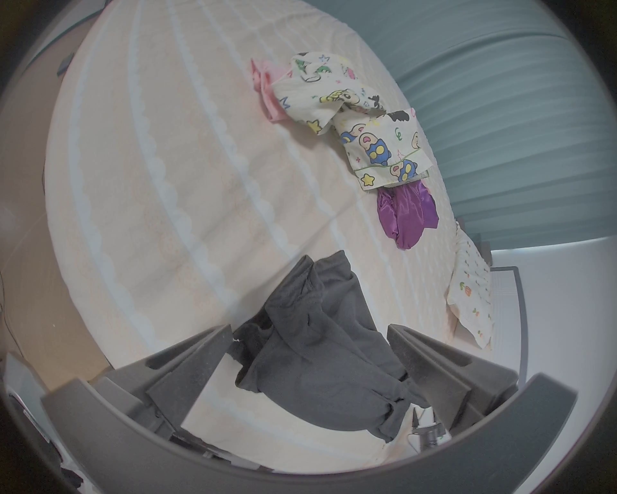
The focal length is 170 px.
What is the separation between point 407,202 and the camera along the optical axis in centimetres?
27.9

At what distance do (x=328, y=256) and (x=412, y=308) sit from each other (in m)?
0.319

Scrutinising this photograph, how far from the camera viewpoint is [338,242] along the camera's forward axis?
226mm

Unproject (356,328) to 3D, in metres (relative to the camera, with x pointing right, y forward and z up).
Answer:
(0.072, 0.225, -0.119)

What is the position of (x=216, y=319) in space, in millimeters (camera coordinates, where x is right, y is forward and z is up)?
(-81, 132, -65)

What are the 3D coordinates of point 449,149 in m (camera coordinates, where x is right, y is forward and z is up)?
(1.097, 0.926, 0.759)

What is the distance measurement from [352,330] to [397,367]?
7.67 inches

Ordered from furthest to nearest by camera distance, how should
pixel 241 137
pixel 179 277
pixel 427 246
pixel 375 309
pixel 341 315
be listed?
1. pixel 427 246
2. pixel 375 309
3. pixel 341 315
4. pixel 241 137
5. pixel 179 277

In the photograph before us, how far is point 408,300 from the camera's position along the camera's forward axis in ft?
1.138

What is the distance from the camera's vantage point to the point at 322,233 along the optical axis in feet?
0.694

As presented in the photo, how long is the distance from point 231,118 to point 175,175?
0.094 m

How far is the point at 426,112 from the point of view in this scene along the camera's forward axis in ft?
2.886

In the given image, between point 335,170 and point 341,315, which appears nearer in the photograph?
point 341,315

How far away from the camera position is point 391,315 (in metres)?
0.295

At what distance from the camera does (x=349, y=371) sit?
0.189 meters

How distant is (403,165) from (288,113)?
190 millimetres

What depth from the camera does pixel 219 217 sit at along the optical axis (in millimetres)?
143

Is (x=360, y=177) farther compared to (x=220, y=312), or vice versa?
(x=360, y=177)

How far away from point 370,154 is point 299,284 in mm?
210

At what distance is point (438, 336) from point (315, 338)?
0.696 m

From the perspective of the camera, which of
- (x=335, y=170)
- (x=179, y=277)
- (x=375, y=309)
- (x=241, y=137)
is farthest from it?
(x=375, y=309)

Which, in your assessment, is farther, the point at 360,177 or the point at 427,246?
the point at 427,246

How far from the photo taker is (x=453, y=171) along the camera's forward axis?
39.22 inches
